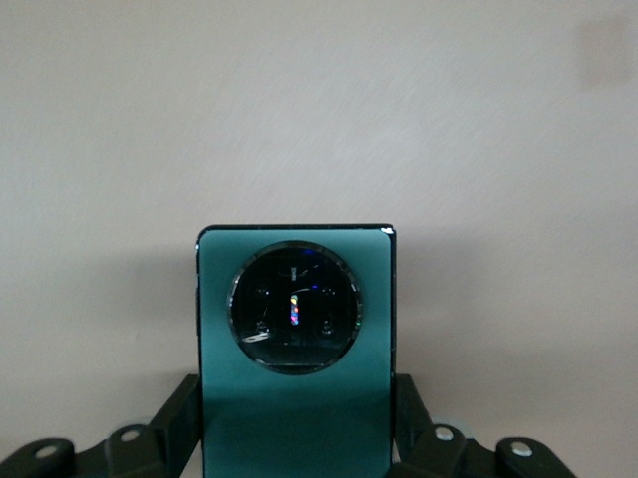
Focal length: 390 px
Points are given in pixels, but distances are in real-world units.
Prompt: If I drew a straight line from the spot at [450, 281] to the spot at [439, 438], how long would it be?
Response: 8.6 cm.

Prompt: Please report the distance between the lens and the spot at [427, 158].
Response: 17.5 cm.

Prompt: Give me the direct distance from the spot at [188, 19] to the spot at [427, 158].
Response: 12.2 cm.

Prompt: Depth-wise, which is further back, the spot at [188, 19] or the spot at [439, 438]?
Response: The spot at [188, 19].

Prompt: What's the depth of the spot at [590, 60] in this frame?
Response: 17.0 cm.

